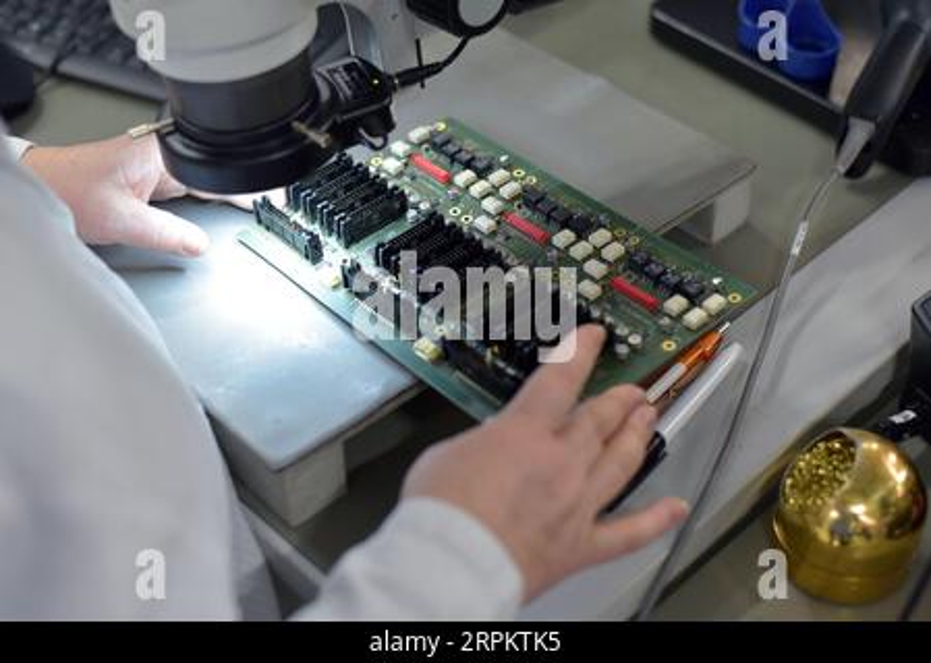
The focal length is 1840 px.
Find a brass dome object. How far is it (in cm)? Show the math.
Pixel: (851, 516)
Opposite edges: (842, 601), (857, 431)
Size in the image = sqrt((857 - 842)**2 + (601 - 431)**2) = 171 px
True size ~ 8.8 cm
Distance = focal length * true size / size in the image = 1840 * 8.8 / 171 = 94.7 cm
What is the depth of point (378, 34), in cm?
106.9
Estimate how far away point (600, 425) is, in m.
0.930
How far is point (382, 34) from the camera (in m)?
1.070
